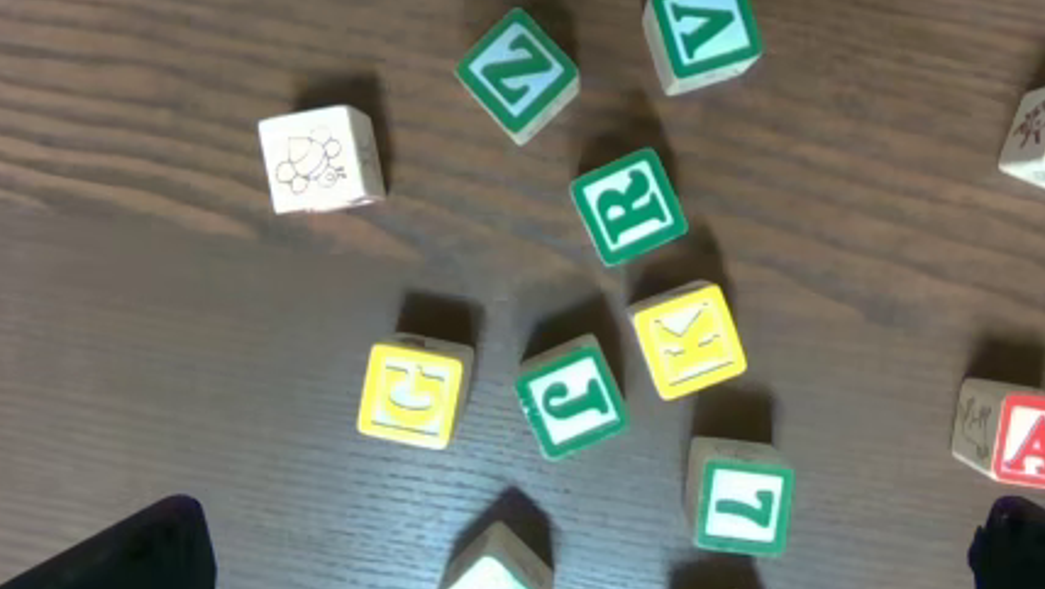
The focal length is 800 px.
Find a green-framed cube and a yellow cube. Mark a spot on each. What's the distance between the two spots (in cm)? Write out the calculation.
Green-framed cube: pixel (518, 76), depth ≈ 25.2 cm
Yellow cube: pixel (682, 321), depth ≈ 25.6 cm
Gap across the image ≈ 9.4 cm
Depth gap = 25.6 - 25.2 = 0.4 cm
Total distance = sqrt(gap across the image^2 + depth gap^2) = sqrt(9.4^2 + 0.4^2) = 9.4 cm
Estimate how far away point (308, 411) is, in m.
0.286
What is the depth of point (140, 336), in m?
0.285
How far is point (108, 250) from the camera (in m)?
0.283
